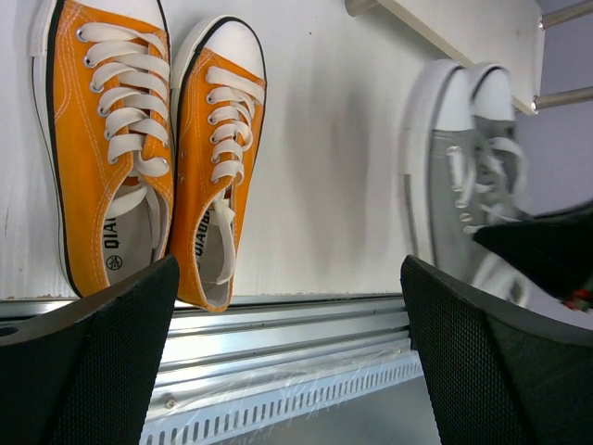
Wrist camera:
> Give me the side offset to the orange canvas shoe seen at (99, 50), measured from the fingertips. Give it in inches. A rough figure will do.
left 5 in
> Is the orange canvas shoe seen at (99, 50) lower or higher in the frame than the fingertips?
higher
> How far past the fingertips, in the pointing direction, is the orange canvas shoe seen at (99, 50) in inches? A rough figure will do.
6 in
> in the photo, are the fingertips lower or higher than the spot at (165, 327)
higher
